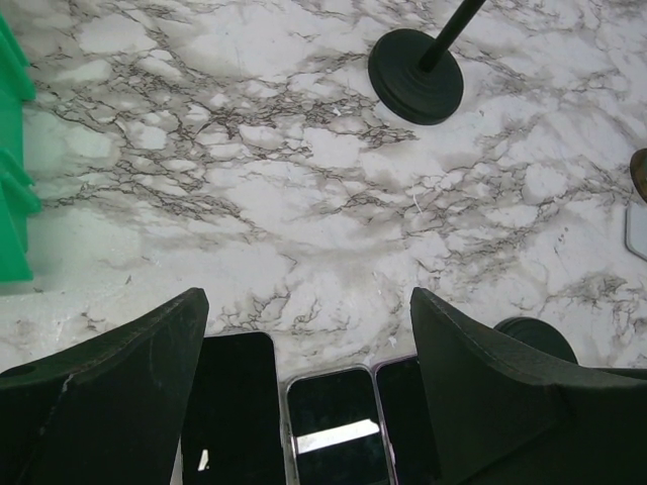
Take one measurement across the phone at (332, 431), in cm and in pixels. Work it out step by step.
Real size: about 7.0 cm
Opposite edges: (292, 438), (379, 425)
Apparent size = sqrt((379 - 292)^2 + (438 - 425)^2) = 88 px
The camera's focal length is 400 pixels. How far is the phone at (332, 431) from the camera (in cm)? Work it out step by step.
Distance from the camera = focal length * real size / apparent size = 400 * 7.0 / 88 = 31.8 cm
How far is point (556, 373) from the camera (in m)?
0.07
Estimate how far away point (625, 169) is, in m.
0.52
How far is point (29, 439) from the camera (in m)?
0.06
